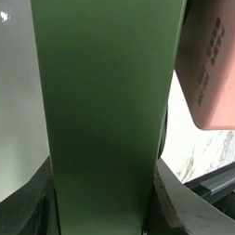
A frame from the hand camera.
The green power strip at (106, 58) lies at roughly 7.4 centimetres from the camera.
Pixel (88, 49) lies at roughly 7.2 centimetres from the camera.
Pixel (166, 176) lies at roughly 11.7 centimetres from the camera.
Pixel (212, 64) lies at roughly 7.6 centimetres from the camera.
Pixel (51, 106) lies at roughly 8.2 centimetres from the camera.
